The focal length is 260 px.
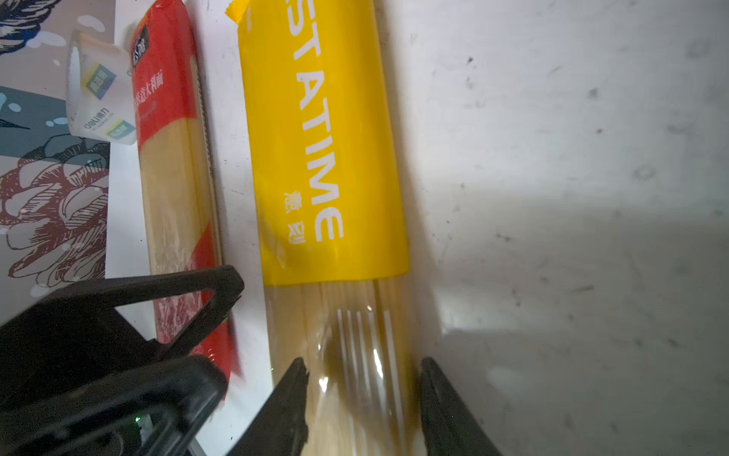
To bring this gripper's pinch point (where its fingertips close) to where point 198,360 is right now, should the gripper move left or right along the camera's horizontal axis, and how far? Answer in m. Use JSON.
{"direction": "left", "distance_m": 0.046}

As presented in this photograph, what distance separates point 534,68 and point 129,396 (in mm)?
145

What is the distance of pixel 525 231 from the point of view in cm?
8.3

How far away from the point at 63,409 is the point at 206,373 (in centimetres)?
2.9

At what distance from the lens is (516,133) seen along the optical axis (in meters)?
0.084

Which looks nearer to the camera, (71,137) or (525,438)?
(525,438)

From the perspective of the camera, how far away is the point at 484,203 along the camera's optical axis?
9.0cm

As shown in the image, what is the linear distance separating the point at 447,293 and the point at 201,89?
9.39 inches

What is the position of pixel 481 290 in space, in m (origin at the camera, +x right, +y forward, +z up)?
(0.042, 0.092, -0.022)

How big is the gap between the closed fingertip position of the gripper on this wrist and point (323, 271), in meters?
0.037

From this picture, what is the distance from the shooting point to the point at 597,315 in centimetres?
7.4

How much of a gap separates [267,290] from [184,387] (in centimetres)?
5.5

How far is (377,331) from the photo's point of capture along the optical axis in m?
0.093

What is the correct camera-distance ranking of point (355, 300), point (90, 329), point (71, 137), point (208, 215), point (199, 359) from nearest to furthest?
point (199, 359) → point (355, 300) → point (90, 329) → point (208, 215) → point (71, 137)

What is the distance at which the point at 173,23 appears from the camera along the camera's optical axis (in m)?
0.198

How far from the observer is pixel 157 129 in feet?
0.652

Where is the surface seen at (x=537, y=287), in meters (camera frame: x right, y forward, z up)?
(0.056, 0.082, -0.019)

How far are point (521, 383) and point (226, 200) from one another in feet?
0.652

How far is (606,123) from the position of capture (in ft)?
0.235

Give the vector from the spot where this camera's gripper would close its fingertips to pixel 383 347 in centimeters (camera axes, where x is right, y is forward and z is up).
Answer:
(0.8, -0.2, 0.9)

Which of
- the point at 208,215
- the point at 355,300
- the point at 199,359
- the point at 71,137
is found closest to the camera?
the point at 199,359

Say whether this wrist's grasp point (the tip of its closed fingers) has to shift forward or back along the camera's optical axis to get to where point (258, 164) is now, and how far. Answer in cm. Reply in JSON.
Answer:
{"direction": "forward", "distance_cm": 3.3}

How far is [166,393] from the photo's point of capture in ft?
0.232

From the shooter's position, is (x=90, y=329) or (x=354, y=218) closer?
(x=354, y=218)

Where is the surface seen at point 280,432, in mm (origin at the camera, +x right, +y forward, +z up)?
(-21, 65, -50)

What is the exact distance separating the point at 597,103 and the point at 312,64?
98 millimetres
